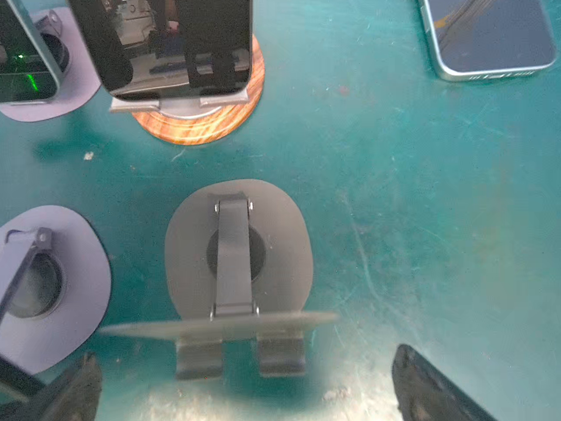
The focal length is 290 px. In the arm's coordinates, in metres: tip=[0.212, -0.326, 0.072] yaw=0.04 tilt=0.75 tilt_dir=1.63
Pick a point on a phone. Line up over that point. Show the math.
Phone: at (486, 21)
Spot straight below the gripper: (242, 336)
Offset right in the picture ≈ 0.158 m
Offset up in the picture ≈ 0.174 m
Picture right, in the arm's axes = (cos(yaw), sin(yaw)) = (cos(0.04), sin(0.04)) = (0.999, 0.040)
Picture up, in the arm's axes = (-sin(yaw), cos(yaw)) = (-0.040, 0.999)
Move = offset right · picture right + offset up · picture up = 0.158 · (0.999, 0.040) + 0.174 · (-0.040, 0.999) = (0.151, 0.180) m
Goal = tip + move = (0.212, -0.326) + (0.151, 0.180) = (0.363, -0.146) m
Length of the move = √(0.151² + 0.180²) = 0.235 m
Already lined up (within 0.02 m)? 0.235 ≥ 0.02, so no
